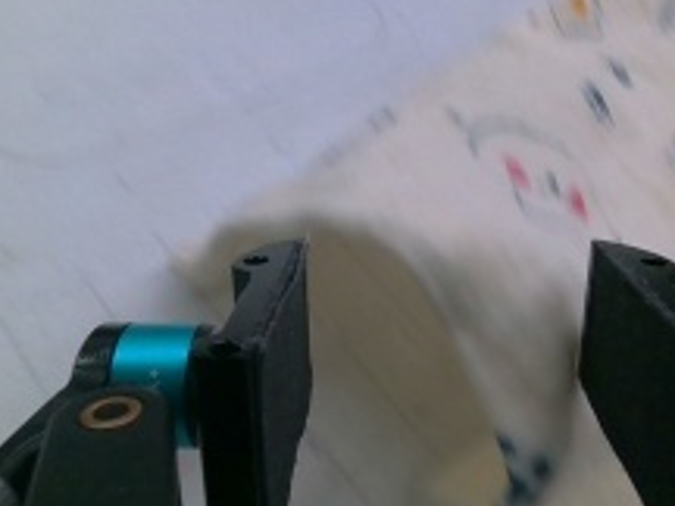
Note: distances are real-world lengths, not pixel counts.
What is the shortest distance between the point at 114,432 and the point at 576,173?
0.18 m

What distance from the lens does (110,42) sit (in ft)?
0.70

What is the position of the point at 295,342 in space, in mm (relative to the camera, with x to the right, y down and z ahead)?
(-5, 12, 91)

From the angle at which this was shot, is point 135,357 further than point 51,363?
No

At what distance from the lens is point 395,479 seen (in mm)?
146

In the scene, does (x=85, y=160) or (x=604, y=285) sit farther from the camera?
(x=85, y=160)

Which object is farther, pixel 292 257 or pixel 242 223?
pixel 242 223

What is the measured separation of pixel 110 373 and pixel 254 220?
0.09 meters

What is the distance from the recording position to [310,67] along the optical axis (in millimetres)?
226

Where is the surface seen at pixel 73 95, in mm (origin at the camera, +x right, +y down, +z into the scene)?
(-75, -45, 198)

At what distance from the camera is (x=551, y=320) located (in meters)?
0.15

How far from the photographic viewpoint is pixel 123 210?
176 millimetres

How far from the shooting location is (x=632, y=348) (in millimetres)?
90

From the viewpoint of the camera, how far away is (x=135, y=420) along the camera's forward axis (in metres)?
0.07

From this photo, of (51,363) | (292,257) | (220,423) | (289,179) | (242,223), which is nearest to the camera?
(220,423)

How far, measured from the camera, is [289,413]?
0.09 m

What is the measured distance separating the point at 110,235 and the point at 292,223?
0.04 meters

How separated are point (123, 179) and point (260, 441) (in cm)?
12.4

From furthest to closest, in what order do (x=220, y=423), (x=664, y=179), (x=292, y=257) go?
(x=664, y=179)
(x=292, y=257)
(x=220, y=423)

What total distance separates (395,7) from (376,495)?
0.606ft

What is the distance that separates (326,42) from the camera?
236 millimetres

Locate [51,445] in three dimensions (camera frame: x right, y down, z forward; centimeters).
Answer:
(-2.7, 1.8, 6.6)

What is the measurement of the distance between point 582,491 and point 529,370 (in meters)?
0.03
